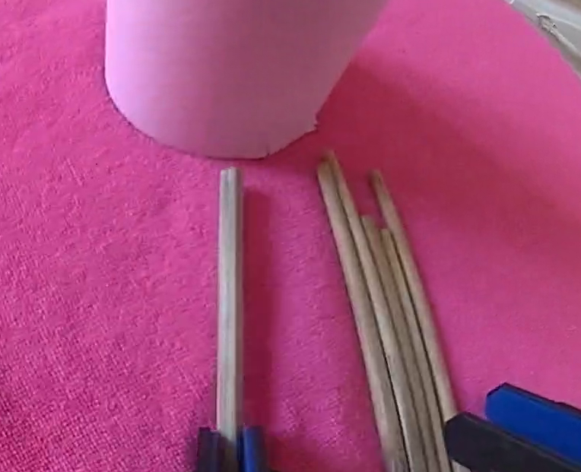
How far does the camera sit from the spot at pixel column 563, row 202 (inches)?

Approx. 8.5 in

How far does the spot at pixel column 420, row 111 lie from the point of view of this shot (inches)?

Approx. 7.7 in

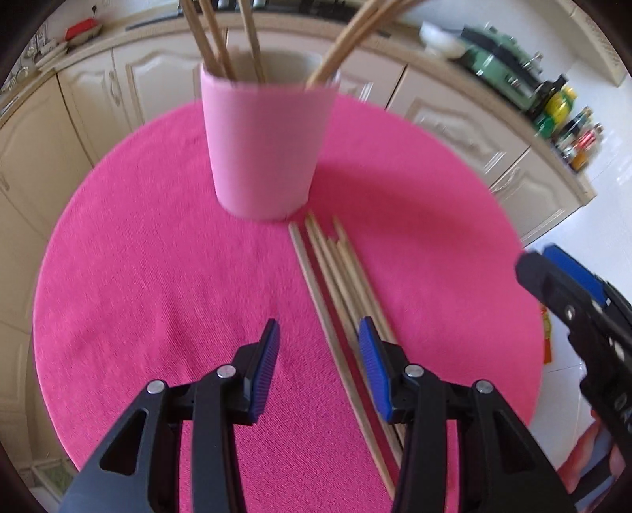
How far does the camera sit from the spot at pixel column 278, row 260 (inches)?

Approx. 6.5 in

How far does the spot at pixel column 360, row 96 lie from the point of view of this shot (inches)?

Approx. 17.6 in

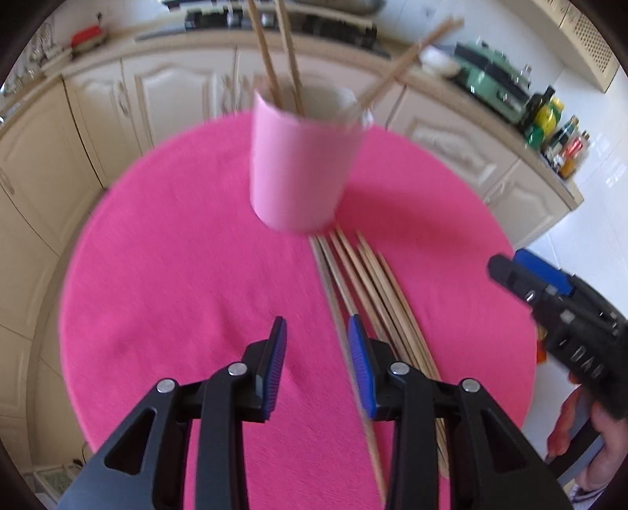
How far does the camera sit from the spot at pixel column 405, row 215 (inches)?

Approx. 9.7 in

How far does the spot at pixel column 510, row 271 lie from the point of view of this shot (inches)?

Approx. 4.7 in

